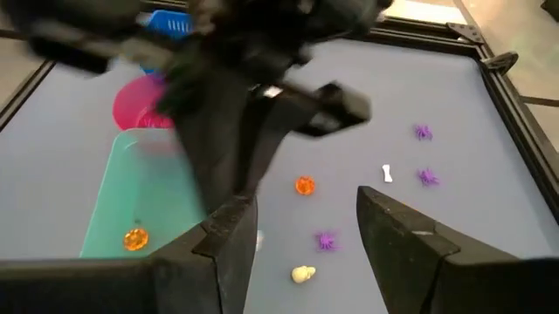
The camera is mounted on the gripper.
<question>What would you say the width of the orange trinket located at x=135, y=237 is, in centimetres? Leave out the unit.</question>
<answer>2.3</answer>
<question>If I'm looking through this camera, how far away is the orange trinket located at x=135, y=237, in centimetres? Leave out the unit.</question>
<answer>29.0</answer>
